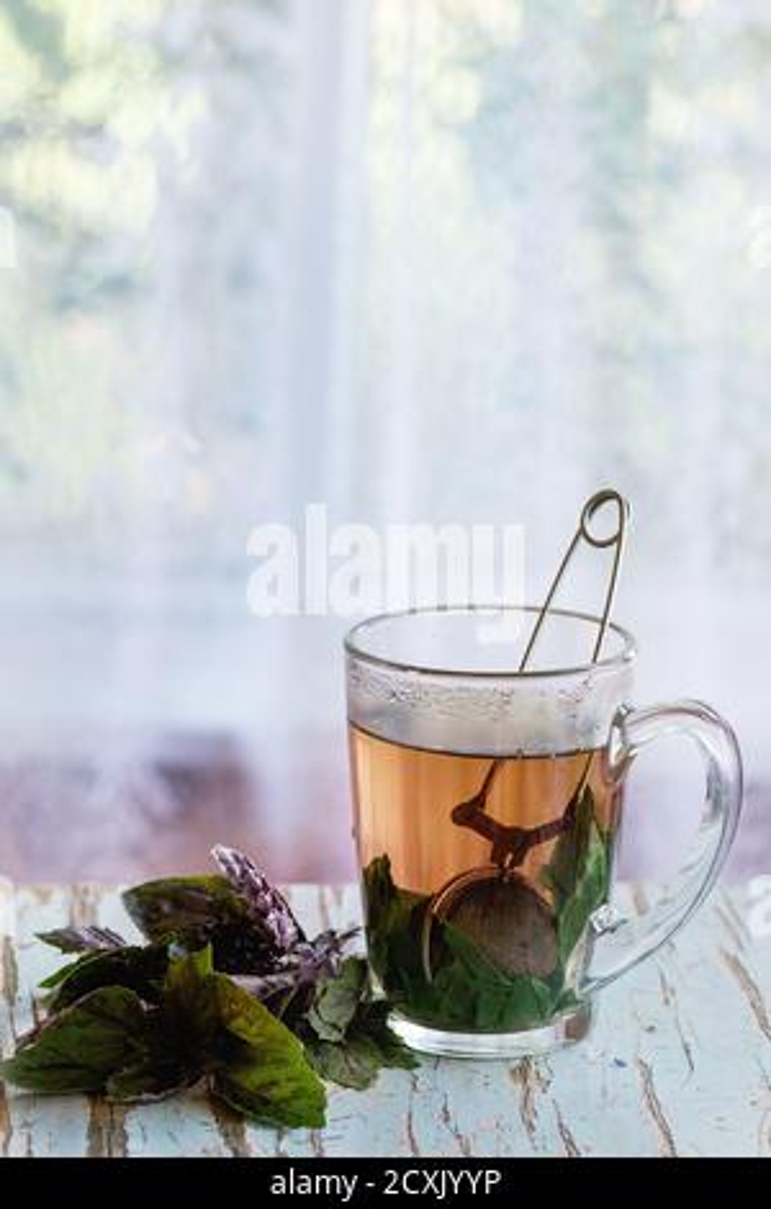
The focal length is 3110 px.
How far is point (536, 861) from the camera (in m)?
0.849
